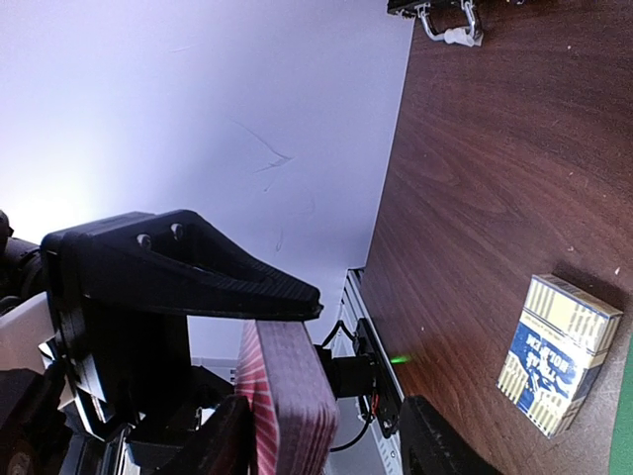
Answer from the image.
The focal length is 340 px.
1. How far from the camera would you say the spot at pixel 127,337 is?
[A] 83 millimetres [B] 117 millimetres [C] 59 millimetres
B
2. Given the spot at pixel 432,238 and the spot at pixel 273,375, return the one farther from the camera.
[A] the spot at pixel 273,375 [B] the spot at pixel 432,238
B
3. Nearer to camera: the spot at pixel 525,270, or the spot at pixel 452,125?
[A] the spot at pixel 525,270 [B] the spot at pixel 452,125
A
4. How far would I have to move to get from the spot at pixel 91,68 to the spot at pixel 432,238 in a straight line?
[A] 1976 millimetres [B] 1284 millimetres [C] 542 millimetres [D] 834 millimetres
C
